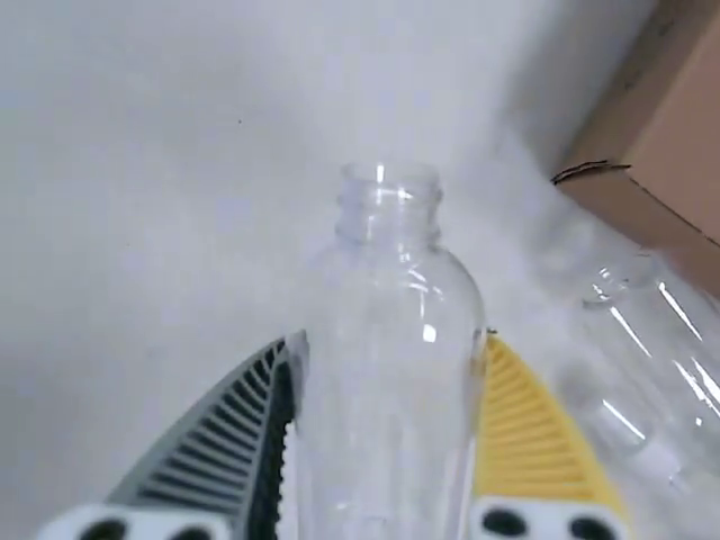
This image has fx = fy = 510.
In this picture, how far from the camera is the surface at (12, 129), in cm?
20.9 cm
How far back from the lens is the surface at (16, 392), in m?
0.209 m
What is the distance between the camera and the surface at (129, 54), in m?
0.212 m
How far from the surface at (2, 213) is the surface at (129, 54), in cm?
8.4 cm
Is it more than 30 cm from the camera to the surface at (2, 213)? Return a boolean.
false
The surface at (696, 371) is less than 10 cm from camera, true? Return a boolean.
false
